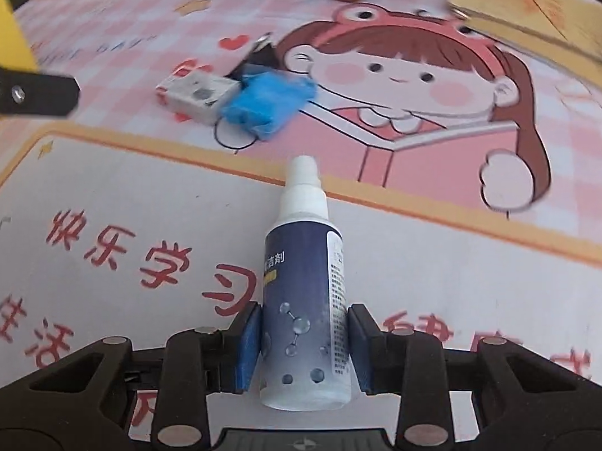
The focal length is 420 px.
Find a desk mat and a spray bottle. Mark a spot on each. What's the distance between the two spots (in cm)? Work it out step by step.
Desk mat: pixel (104, 200), depth ≈ 22.9 cm
Spray bottle: pixel (303, 290), depth ≈ 13.0 cm
Offset across the image ≈ 12.1 cm
Depth offset = 22.9 - 13.0 = 9.9 cm
Distance = sqrt(offset across the image^2 + depth offset^2) = sqrt(12.1^2 + 9.9^2) = 15.6 cm
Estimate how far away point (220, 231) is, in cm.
20.9
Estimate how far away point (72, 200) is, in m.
0.232
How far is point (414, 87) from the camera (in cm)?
26.4
